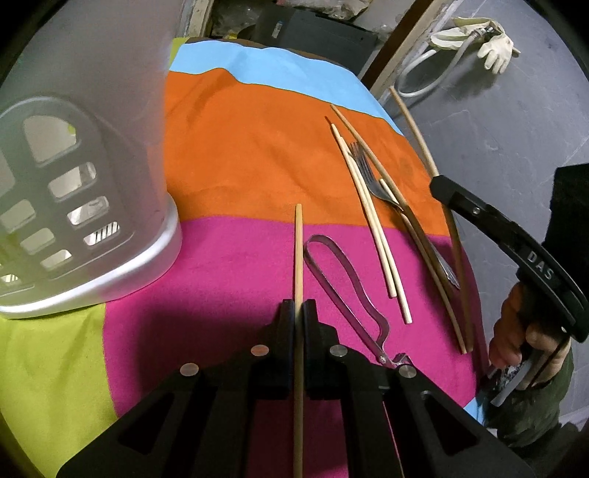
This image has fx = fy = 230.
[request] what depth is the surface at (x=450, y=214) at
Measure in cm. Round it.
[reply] 14 cm.
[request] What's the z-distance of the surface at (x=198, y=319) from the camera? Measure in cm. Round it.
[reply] 10 cm.
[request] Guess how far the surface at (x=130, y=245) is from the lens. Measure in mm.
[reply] 75 mm.
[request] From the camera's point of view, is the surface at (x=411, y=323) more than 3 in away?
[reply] Yep.
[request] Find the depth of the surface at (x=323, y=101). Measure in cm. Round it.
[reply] 25 cm.
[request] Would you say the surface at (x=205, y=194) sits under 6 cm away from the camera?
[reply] Nope.
